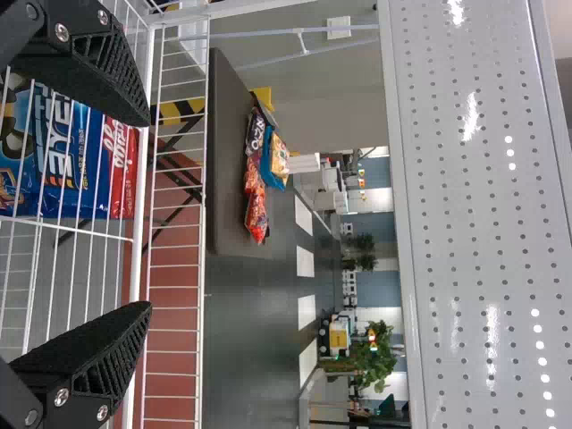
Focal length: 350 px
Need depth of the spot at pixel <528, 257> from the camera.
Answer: 0.38 m
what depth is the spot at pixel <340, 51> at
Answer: 1.75 m
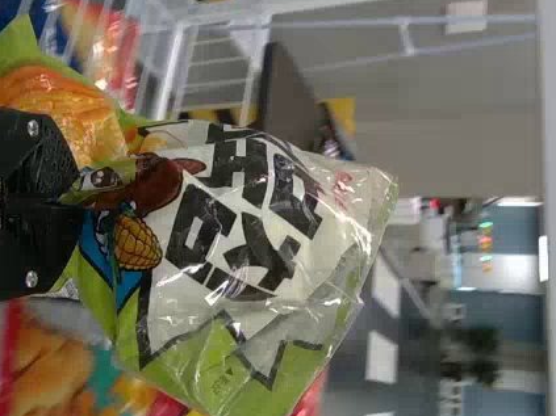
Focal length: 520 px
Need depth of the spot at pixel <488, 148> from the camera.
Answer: 1.89 m
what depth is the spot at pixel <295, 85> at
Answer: 1.48 m
